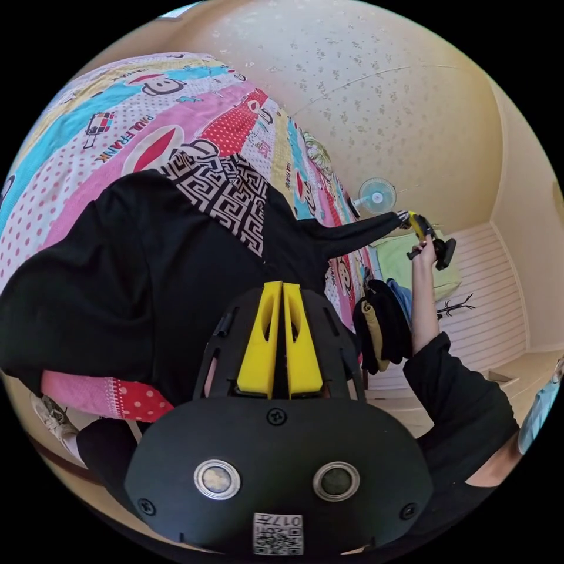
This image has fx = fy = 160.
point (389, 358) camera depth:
59.2cm
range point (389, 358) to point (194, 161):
88.1cm
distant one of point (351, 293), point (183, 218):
point (351, 293)
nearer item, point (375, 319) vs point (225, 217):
point (225, 217)
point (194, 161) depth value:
20.1cm
